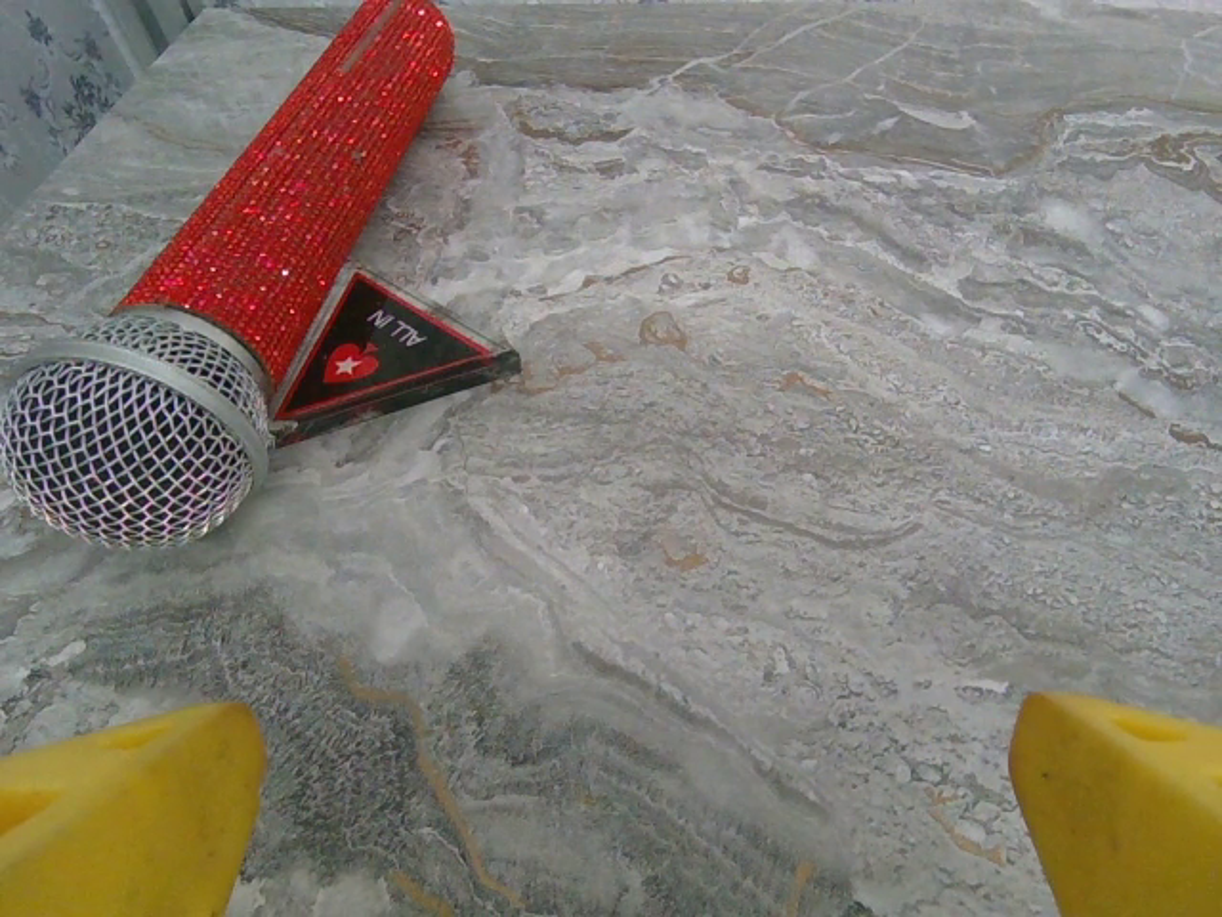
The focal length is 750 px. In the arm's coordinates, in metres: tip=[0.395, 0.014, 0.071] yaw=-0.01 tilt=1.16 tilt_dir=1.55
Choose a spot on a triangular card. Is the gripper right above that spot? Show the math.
Triangular card: at (392, 344)
Where the gripper would land: (617, 843)
Offset right in the picture ≈ -0.062 m
Offset up in the picture ≈ 0.123 m
Picture right, in the arm's axes = (cos(yaw), sin(yaw)) = (cos(-0.01), sin(-0.01)) = (1.000, -0.010)
Picture up, in the arm's axes = (-sin(yaw), cos(yaw)) = (0.010, 1.000)
Move = offset right · picture right + offset up · picture up = -0.062 · (1.000, -0.010) + 0.123 · (0.010, 1.000) = (-0.061, 0.124) m
New position = tip + move = (0.395, 0.014) + (-0.061, 0.124) = (0.334, 0.138) m
Length of the move = √((-0.061)² + 0.124²) = 0.138 m
Lined up (within 0.02 m)? 0.138 ≥ 0.02, so no
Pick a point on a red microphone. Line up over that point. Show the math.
Red microphone: at (249, 249)
Where the gripper would land: (617, 843)
Offset right in the picture ≈ -0.094 m
Offset up in the picture ≈ 0.129 m
Picture right, in the arm's axes = (cos(yaw), sin(yaw)) = (cos(-0.01), sin(-0.01)) = (1.000, -0.010)
Picture up, in the arm's axes = (-sin(yaw), cos(yaw)) = (0.010, 1.000)
Move = offset right · picture right + offset up · picture up = -0.094 · (1.000, -0.010) + 0.129 · (0.010, 1.000) = (-0.093, 0.130) m
New position = tip + move = (0.395, 0.014) + (-0.093, 0.130) = (0.302, 0.144) m
Length of the move = √((-0.093)² + 0.130²) = 0.160 m
Already lined up (within 0.02 m)? 0.160 ≥ 0.02, so no
